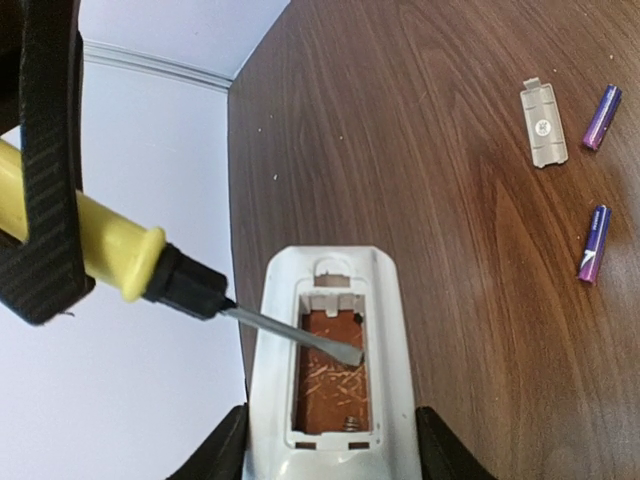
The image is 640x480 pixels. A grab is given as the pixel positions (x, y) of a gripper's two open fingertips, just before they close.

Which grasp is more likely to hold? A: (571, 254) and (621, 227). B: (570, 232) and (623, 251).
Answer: B

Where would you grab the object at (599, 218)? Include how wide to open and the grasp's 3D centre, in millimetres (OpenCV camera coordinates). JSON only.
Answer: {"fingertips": [[562, 241], [631, 246]], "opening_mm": 44, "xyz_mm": [154, -4, 151]}

